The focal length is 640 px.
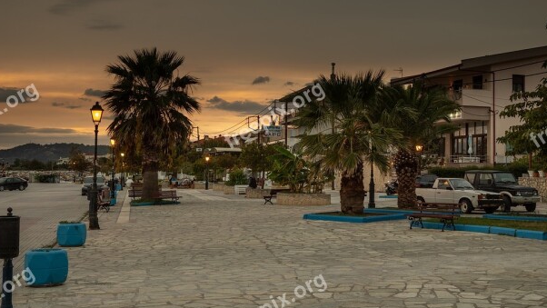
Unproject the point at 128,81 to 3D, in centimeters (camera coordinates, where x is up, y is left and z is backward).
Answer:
(405, 806, -3610)

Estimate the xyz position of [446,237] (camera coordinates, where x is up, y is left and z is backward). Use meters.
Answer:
(-2.35, -4.86, -17.95)

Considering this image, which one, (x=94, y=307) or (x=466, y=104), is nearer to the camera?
(x=94, y=307)

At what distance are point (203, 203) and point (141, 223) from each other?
43.5 ft

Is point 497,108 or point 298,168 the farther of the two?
point 497,108

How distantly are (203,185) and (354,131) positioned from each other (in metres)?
47.9

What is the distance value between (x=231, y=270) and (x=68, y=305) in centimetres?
378

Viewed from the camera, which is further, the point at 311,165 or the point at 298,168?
the point at 298,168

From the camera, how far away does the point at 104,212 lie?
31.0 metres

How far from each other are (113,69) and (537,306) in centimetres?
3114

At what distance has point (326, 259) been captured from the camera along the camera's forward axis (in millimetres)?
13769

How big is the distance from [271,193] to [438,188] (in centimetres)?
1081

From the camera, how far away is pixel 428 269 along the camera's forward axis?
40.0 feet

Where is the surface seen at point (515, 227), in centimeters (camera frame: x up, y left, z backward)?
(-219, -721, -1898)

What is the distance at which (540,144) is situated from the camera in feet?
68.4

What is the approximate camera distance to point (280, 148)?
38.0 meters

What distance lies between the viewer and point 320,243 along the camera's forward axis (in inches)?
657

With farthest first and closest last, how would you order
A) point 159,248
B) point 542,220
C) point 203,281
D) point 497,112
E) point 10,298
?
point 497,112 → point 542,220 → point 159,248 → point 203,281 → point 10,298

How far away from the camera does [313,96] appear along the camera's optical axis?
2457 centimetres

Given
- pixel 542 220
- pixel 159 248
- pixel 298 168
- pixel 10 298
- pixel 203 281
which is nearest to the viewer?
pixel 10 298

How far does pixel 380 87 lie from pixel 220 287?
16.7 metres

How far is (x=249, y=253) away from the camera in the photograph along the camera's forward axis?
49.0ft

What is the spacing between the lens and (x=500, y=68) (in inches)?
2051
